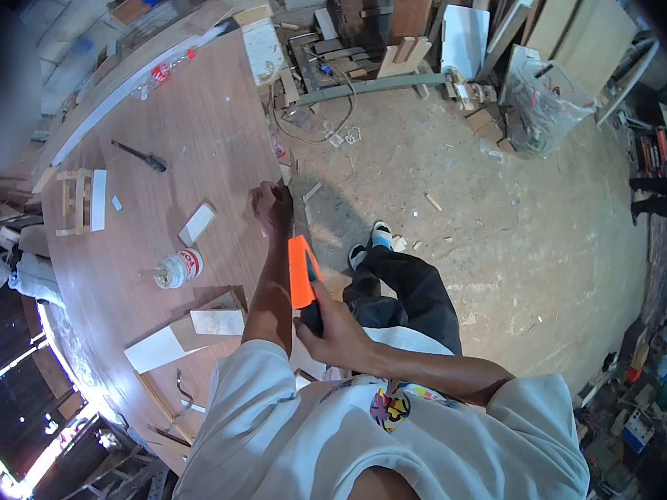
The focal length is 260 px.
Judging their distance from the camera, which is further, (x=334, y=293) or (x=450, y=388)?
(x=334, y=293)

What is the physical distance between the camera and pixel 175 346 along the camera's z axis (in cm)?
61.8

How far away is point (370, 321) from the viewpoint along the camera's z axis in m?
0.516

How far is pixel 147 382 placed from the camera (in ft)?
2.267

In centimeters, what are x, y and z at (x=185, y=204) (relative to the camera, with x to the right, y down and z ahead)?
(-38.9, -12.4, 58.9)

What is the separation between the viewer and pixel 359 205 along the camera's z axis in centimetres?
133.4

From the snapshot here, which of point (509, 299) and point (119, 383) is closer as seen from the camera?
point (119, 383)

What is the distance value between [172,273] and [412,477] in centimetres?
56.6

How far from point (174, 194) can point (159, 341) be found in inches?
17.84

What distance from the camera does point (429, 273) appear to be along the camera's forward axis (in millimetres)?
790

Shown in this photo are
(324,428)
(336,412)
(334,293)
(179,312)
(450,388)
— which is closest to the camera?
(324,428)

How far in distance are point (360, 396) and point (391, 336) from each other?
0.722 ft

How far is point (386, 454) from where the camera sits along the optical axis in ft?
0.564

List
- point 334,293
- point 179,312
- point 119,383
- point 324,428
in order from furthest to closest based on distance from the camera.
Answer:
point 334,293, point 119,383, point 179,312, point 324,428

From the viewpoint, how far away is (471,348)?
1.496m

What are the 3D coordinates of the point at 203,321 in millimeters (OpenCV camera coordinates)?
(-331, 180, 578)

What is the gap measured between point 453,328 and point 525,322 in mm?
1446

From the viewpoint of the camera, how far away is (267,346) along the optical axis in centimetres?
30.8

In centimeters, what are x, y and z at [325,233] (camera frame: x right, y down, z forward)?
(-4.2, -8.8, 135.0)

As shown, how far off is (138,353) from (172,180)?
2.033ft

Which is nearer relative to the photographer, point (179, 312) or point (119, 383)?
point (179, 312)

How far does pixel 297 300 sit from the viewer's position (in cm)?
29.4

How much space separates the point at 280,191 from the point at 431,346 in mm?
483
